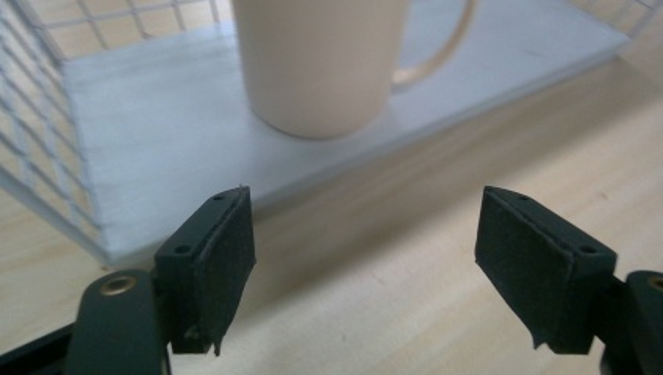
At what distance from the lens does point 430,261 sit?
0.556 feet

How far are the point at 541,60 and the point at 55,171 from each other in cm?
32.7

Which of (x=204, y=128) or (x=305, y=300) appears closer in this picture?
(x=305, y=300)

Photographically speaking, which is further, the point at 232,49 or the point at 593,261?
the point at 232,49

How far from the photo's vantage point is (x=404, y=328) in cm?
15.0

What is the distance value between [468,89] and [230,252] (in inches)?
7.92

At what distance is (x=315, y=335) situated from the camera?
0.480 feet

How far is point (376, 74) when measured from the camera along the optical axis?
0.17 meters

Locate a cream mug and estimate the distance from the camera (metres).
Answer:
[319, 64], 0.152 metres

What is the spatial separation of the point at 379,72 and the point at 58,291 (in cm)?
17.9

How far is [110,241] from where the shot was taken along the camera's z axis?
0.484 feet

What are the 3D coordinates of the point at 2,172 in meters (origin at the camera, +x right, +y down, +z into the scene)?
(-0.093, -0.004, 0.095)

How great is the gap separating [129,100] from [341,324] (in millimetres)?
173

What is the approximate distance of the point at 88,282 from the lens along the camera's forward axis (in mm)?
151

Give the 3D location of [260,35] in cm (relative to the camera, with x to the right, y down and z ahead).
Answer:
(-3.1, -6.7, 14.7)

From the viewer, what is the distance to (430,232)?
17.9cm

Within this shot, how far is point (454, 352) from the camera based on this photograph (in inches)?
5.76
